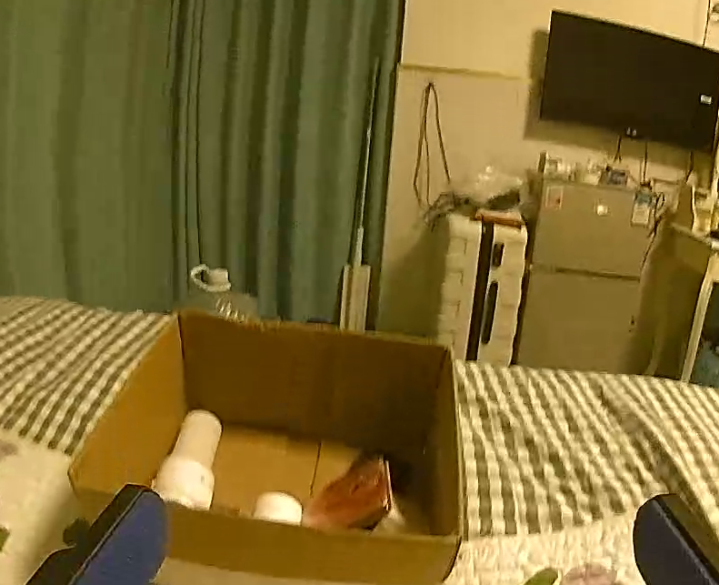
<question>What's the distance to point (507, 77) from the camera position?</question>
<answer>Looks like 202 cm.</answer>
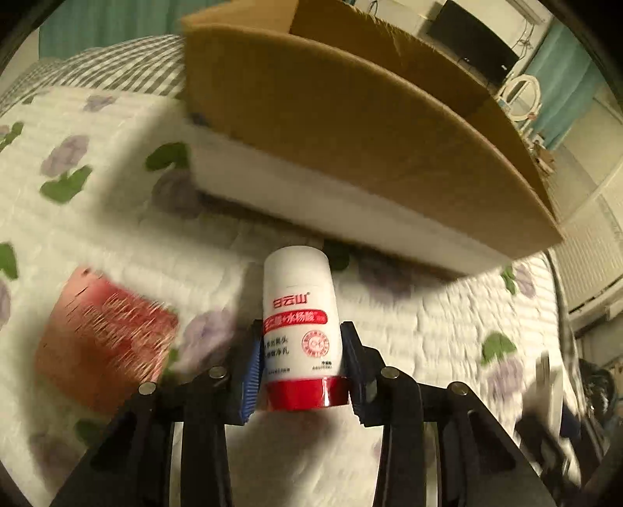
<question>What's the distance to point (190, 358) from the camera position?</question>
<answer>Looks like 9 cm.</answer>
